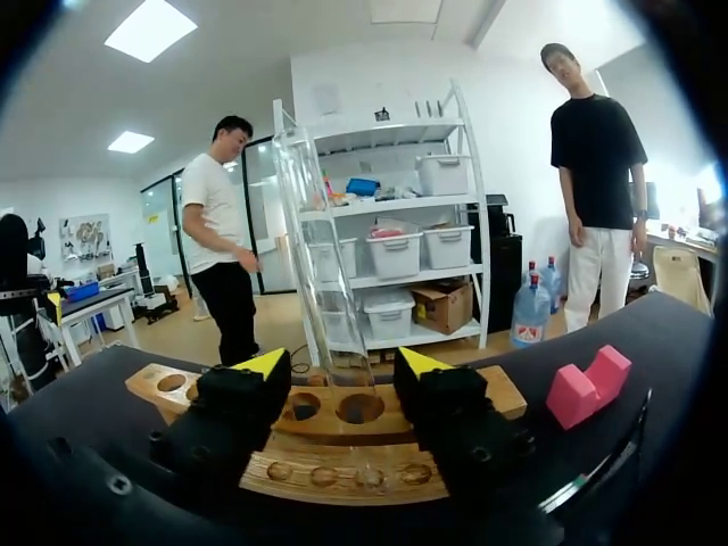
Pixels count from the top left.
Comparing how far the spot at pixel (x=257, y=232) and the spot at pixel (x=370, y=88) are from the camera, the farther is the spot at pixel (x=257, y=232).
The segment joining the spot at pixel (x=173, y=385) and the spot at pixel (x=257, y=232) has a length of 3.47 metres.
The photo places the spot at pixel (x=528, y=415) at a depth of 0.13 metres.
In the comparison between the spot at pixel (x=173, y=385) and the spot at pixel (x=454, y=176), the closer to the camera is the spot at pixel (x=173, y=385).
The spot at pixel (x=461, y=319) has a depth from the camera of 1.41 metres.
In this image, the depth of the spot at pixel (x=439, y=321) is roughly 1.40 metres.
